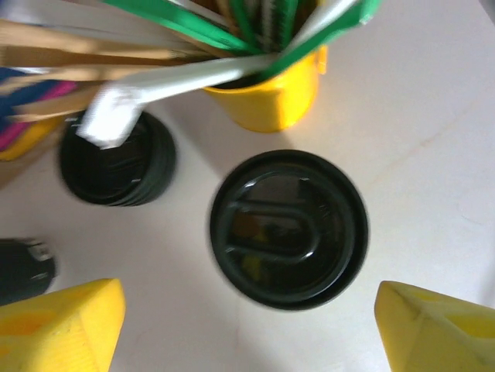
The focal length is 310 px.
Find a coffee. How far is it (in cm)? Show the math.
Position in the image: (288, 229)
Edge pixels: (288, 149), (288, 310)
Size in the image = 310 − 149 = 161 px
Actual size ≈ 8.6 cm
Depth = focal length × actual size ÷ size in the image = 310 × 8.6 ÷ 161 = 16.6 cm
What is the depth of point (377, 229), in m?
0.258
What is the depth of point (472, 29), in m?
0.247
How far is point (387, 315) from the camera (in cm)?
8.7
